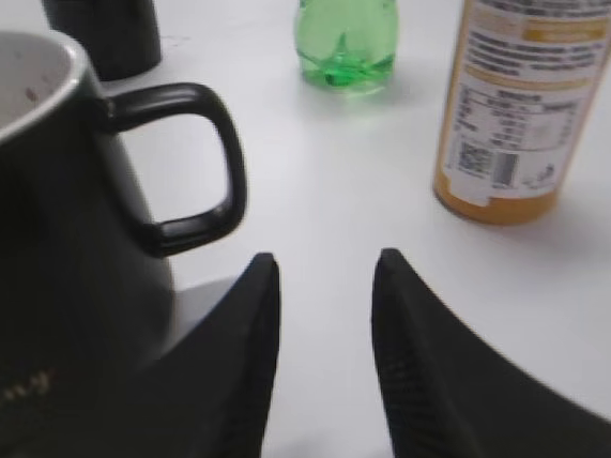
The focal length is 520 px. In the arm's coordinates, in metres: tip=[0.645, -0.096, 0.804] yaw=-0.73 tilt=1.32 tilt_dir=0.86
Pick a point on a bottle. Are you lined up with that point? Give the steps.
Bottle: at (347, 23)
Going straight down, the gripper lands at: (341, 392)
Gap right in the picture ≈ 0.013 m
Gap up in the picture ≈ 0.193 m
Picture right, in the arm's axes = (cos(yaw), sin(yaw)) = (cos(-0.73), sin(-0.73)) = (0.745, -0.667)
Picture up, in the arm's axes = (-sin(yaw), cos(yaw)) = (0.667, 0.745)
Move = gap right · picture right + gap up · picture up = 0.013 · (0.745, -0.667) + 0.193 · (0.667, 0.745) = (0.138, 0.135) m
Goal = tip + move = (0.645, -0.096) + (0.138, 0.135) = (0.783, 0.039) m
Length of the move = √(0.138² + 0.135²) = 0.193 m
Lined up (within 0.02 m)? 0.193 ≥ 0.02, so no
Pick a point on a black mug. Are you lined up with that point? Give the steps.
Black mug: at (80, 283)
Going straight down, the gripper lands at: (341, 392)
Gap right in the picture ≈ -0.060 m
Gap up in the picture ≈ 0.008 m
Picture right, in the arm's axes = (cos(yaw), sin(yaw)) = (cos(-0.73), sin(-0.73)) = (0.745, -0.667)
Picture up, in the arm's axes = (-sin(yaw), cos(yaw)) = (0.667, 0.745)
Move = gap right · picture right + gap up · picture up = -0.060 · (0.745, -0.667) + 0.008 · (0.667, 0.745) = (-0.039, 0.046) m
Goal = tip + move = (0.645, -0.096) + (-0.039, 0.046) = (0.606, -0.050) m
Length of the move = √((-0.039)² + 0.046²) = 0.060 m
Lined up (within 0.02 m)? 0.060 ≥ 0.02, so no
